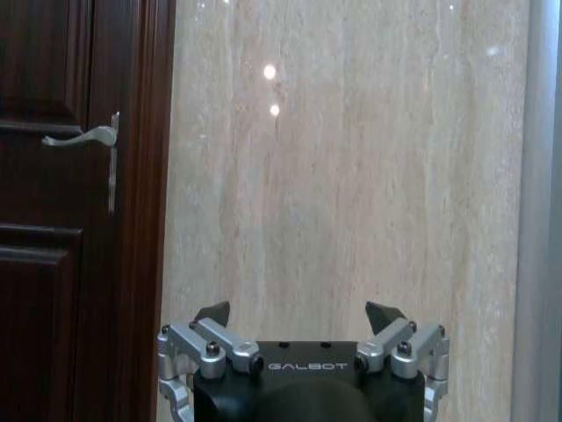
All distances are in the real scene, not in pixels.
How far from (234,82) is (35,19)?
0.39 meters

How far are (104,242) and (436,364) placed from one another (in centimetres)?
51.4

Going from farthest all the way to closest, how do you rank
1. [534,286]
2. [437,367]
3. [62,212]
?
[62,212], [534,286], [437,367]

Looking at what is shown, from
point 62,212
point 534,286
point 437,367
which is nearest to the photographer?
point 437,367

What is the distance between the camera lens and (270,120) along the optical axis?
1.296 feet

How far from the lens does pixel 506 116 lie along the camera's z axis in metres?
0.40

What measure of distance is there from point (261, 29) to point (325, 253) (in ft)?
0.82

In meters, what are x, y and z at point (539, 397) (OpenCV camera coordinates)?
(0.320, 0.171, 0.355)

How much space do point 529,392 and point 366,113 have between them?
0.34 meters

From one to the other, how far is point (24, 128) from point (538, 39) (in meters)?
0.80

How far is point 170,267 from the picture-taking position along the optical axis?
393 mm

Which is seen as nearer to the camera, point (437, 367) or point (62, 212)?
point (437, 367)

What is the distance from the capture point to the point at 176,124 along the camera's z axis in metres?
0.40

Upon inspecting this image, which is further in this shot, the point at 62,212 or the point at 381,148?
the point at 62,212

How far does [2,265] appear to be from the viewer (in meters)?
0.49

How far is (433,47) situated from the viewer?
396 millimetres

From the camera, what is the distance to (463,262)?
1.292ft

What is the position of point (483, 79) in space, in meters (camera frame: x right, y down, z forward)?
(0.280, -0.143, 0.396)

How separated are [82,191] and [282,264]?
1.200ft

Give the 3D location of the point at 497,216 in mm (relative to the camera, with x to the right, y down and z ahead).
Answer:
(298, 1, 395)

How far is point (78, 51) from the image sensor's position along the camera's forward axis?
489 millimetres

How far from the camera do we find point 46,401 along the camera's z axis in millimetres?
488
